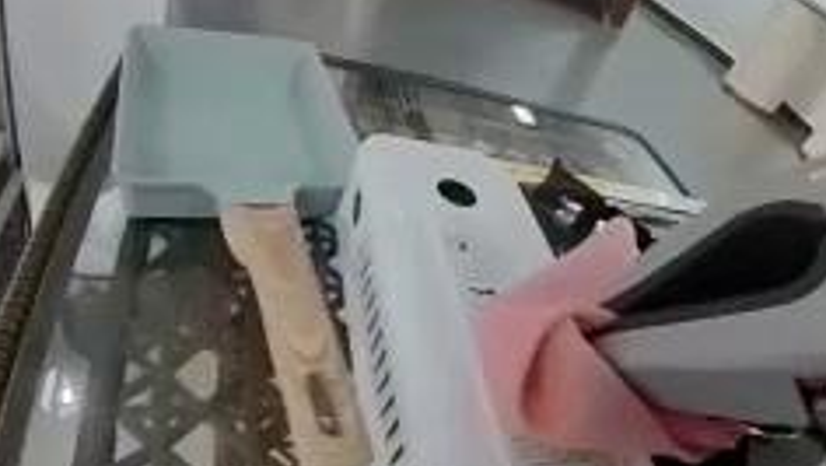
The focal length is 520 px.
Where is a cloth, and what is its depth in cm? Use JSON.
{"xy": [558, 394], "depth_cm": 16.3}
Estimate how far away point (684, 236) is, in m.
0.184
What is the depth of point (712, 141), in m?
2.162
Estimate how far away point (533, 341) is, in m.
0.170
